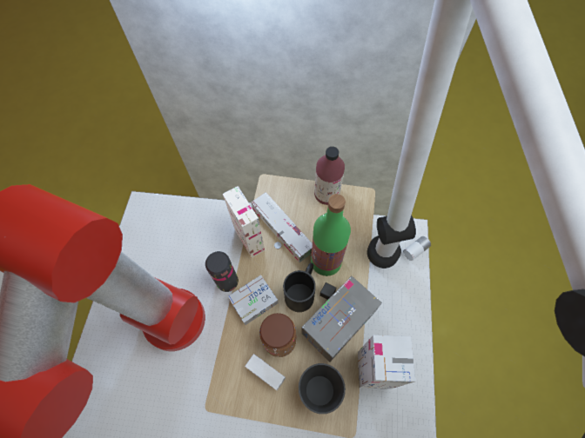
In camera coordinates, the box @ [386, 362] has a depth of 662 mm.
From where the picture was taken, the can @ [222, 271] is about 812 mm away.
From point [36, 316] to the box @ [386, 362] it is 516 mm.
The extra depth of point [270, 308] over point [534, 175] is 533 mm.
The distance from point [270, 308] to the can @ [222, 271] is 163 mm.
Of point [523, 165] and point [478, 332], the more distant from the viewpoint is point [523, 165].
Of the two, point [36, 316] and point [141, 346], the one nearest the camera is point [36, 316].
The 3D distance between point [418, 215] and point [534, 175] comes to 1757 mm.
